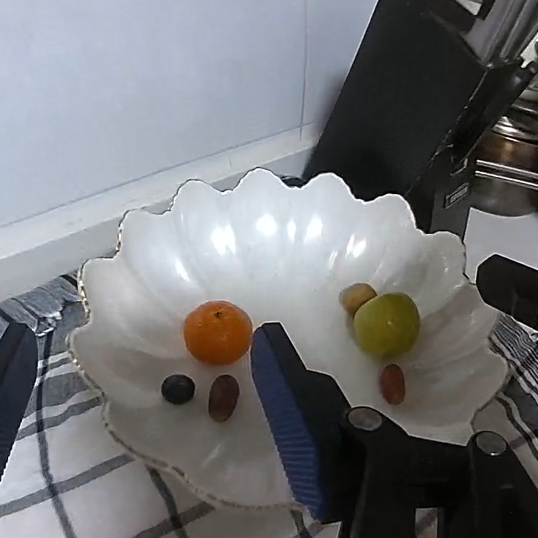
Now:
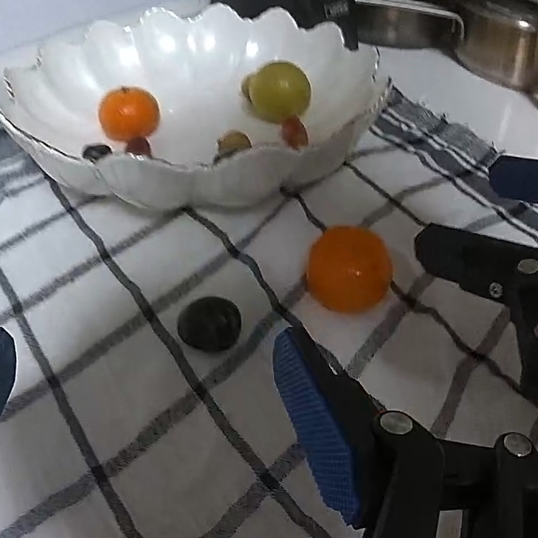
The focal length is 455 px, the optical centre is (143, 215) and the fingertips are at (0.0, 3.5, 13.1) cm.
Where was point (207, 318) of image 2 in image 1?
out of view
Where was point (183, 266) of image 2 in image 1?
out of view
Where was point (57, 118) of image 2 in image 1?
[134, 311]
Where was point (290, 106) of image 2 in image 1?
[391, 342]
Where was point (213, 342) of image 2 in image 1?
out of view
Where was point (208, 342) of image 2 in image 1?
out of view
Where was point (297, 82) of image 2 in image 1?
[405, 321]
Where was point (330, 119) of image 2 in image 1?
[431, 369]
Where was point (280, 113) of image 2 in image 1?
[379, 345]
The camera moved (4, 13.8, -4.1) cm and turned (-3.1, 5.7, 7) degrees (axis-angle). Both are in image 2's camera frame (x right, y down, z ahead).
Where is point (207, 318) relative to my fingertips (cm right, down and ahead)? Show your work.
In image 1: out of view, so can't triangulate
Depth by eye ≈ 20.0 cm
Right of the camera ≈ 2.9 cm
Down from the camera ≈ 4.7 cm
Offset = (right, down, depth) − fingertips = (2.9, 4.7, 20.0) − (0.0, 3.5, 13.1) = (2.9, 1.2, 6.9) cm
If I closed now, would that point be between the fingertips? no
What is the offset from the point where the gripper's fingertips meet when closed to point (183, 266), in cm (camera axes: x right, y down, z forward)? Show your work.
In image 1: out of view, so can't triangulate
Depth by eye ≈ 25.4 cm
Right of the camera = (x − centre x) × depth ÷ focal length = (183 − 143) × 25.4 ÷ 455 = 2.2 cm
Down from the camera = (y − centre y) × depth ÷ focal length = (266 − 215) × 25.4 ÷ 455 = 2.8 cm
Offset = (right, down, depth) − fingertips = (2.2, 2.8, 25.4) − (0.0, 3.5, 13.1) = (2.2, -0.7, 12.3) cm
If I closed now, would that point be between the fingertips? no
